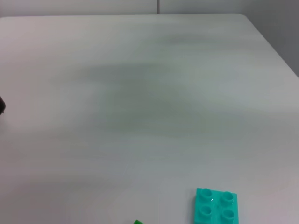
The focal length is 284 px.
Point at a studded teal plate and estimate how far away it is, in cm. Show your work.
Position in the image: (216, 205)
Endpoints: (194, 205), (237, 205)
Size in the image = 237 - 194 = 43 px
True size ≈ 3.2 cm
Distance from the camera = focal length · true size / size in the image = 284 · 3.2 / 43 = 21.1 cm
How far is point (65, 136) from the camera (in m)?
0.306
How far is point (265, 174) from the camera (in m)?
0.252
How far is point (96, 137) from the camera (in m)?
0.303
